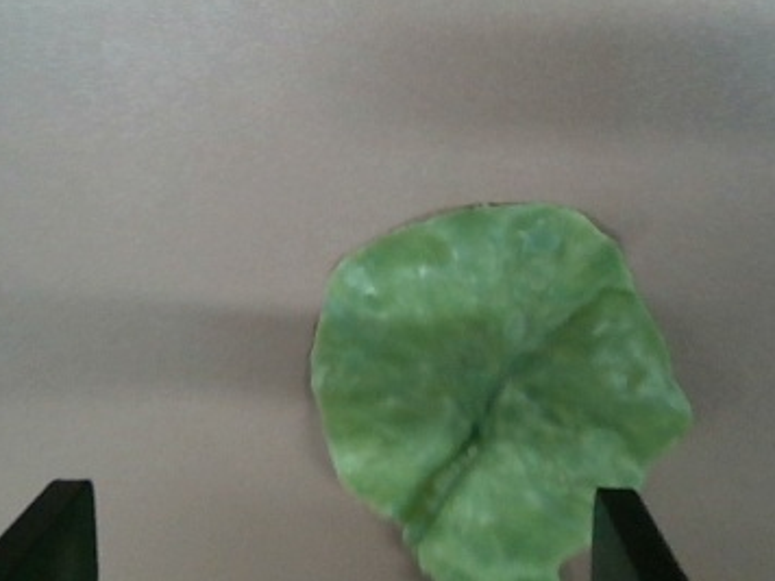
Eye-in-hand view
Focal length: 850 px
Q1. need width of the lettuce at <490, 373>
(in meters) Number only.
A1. 0.11

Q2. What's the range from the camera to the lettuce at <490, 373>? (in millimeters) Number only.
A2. 261

